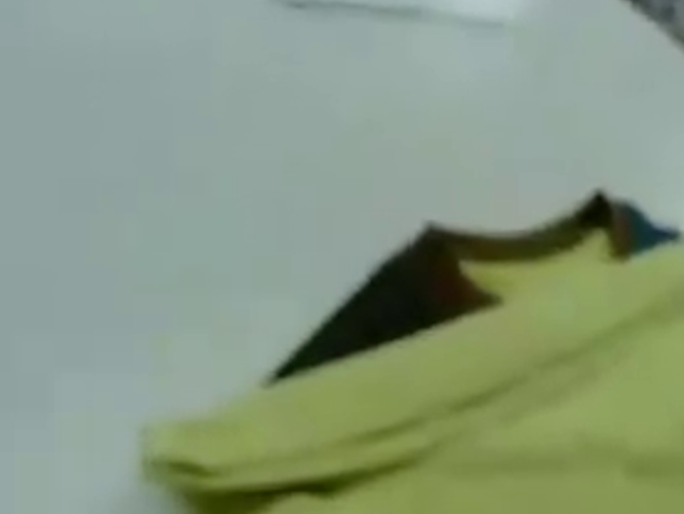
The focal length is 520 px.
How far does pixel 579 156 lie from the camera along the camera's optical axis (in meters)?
0.314

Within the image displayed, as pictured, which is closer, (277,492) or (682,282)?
(277,492)

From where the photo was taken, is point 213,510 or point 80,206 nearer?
point 213,510

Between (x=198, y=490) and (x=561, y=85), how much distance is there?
39.1cm

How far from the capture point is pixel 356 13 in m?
0.364

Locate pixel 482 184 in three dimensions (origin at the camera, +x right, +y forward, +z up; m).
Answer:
(0.070, 0.260, 0.038)

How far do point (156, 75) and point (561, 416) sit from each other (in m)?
0.248

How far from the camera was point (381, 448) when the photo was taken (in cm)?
14.5

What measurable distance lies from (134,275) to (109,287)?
10 mm

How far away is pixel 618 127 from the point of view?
14.51 inches

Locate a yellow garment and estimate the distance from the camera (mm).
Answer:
(556, 483), 152 mm

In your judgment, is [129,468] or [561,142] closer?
[129,468]

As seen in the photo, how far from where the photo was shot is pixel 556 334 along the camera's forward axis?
19.2 centimetres

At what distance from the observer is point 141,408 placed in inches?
5.71

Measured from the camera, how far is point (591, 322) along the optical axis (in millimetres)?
203

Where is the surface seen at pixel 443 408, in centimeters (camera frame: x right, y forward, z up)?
(3.1, 15.9, -4.8)

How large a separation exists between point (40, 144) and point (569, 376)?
24.3cm

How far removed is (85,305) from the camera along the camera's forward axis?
162mm
